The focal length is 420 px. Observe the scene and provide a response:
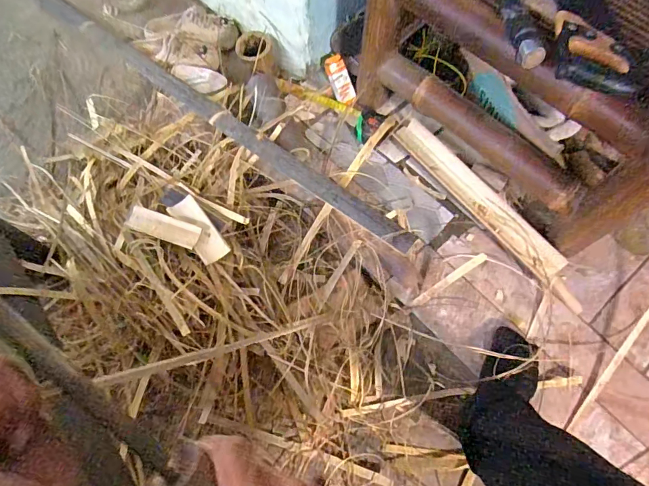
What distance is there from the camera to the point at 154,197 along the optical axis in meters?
0.86

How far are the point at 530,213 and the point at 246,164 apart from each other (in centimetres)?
60.7

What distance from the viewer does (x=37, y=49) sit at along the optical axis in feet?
3.72

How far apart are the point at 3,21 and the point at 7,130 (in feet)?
1.22

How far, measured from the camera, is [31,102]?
1069 mm

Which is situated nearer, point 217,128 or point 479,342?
point 479,342

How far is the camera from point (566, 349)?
31.14 inches

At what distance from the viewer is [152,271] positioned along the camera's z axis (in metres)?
0.77

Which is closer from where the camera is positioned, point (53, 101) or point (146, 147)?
point (146, 147)

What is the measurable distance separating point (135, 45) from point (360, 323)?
92.1 centimetres

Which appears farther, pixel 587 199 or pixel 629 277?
pixel 629 277

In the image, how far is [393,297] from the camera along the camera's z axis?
2.749 feet

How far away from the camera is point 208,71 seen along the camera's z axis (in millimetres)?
1034

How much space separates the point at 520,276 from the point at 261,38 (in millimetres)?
782

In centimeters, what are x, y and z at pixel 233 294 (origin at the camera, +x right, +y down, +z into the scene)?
(-17.4, 9.9, 80.6)

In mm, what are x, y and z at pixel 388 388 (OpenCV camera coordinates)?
(123, 278, 809)

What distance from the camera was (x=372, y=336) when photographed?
2.709 ft

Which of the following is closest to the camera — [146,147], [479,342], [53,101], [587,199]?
[587,199]

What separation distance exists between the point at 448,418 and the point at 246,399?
1.260 feet

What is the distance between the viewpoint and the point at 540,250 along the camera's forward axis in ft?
2.74

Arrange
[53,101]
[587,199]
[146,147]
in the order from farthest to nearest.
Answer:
[53,101] → [146,147] → [587,199]

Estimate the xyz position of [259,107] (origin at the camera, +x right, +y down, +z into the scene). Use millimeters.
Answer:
(-147, -309, 960)

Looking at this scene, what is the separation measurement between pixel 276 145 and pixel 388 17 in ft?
1.09
